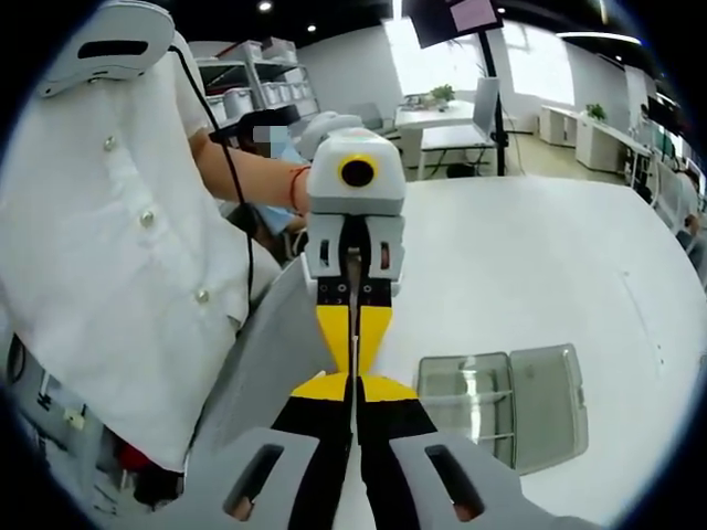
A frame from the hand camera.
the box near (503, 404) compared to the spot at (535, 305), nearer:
The box near (503, 404)
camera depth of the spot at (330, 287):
15.8 cm
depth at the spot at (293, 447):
5.0 cm
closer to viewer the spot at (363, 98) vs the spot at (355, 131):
The spot at (355, 131)
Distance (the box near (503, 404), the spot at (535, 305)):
18.8 cm
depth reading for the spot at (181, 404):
14.1 cm
